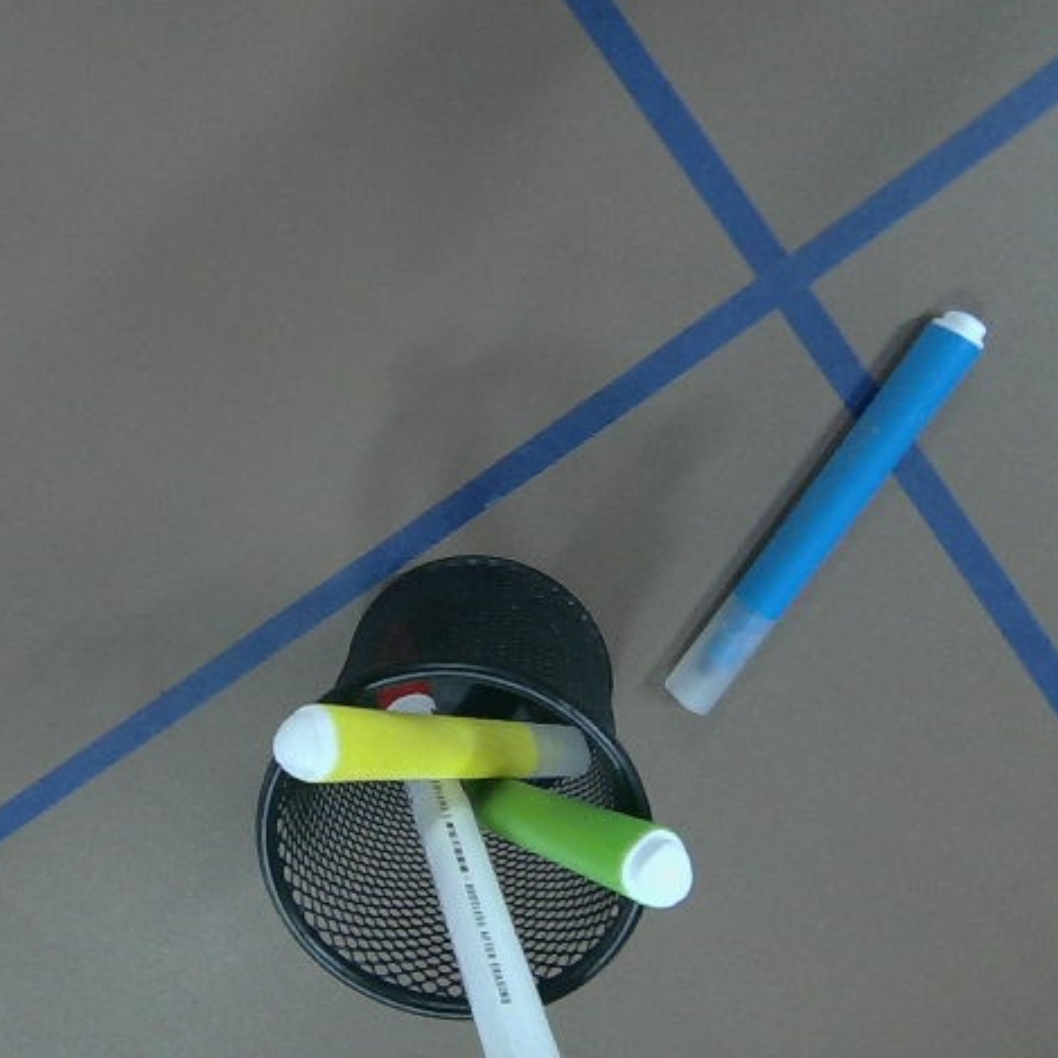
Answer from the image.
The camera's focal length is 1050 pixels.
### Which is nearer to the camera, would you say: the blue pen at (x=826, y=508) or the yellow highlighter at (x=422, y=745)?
From the camera's viewpoint, the closer of the blue pen at (x=826, y=508) and the yellow highlighter at (x=422, y=745) is the yellow highlighter.

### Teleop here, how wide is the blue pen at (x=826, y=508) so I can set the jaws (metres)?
The blue pen at (x=826, y=508) measures 0.015 m across.

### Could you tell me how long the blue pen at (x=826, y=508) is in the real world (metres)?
Based on the photo, the length of the blue pen at (x=826, y=508) is estimated at 0.133 m.

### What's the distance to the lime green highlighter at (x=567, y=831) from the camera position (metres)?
Judging by eye, the lime green highlighter at (x=567, y=831) is 0.230 m from the camera.

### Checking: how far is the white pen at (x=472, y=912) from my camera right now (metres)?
From the lens, the white pen at (x=472, y=912) is about 0.232 m away.

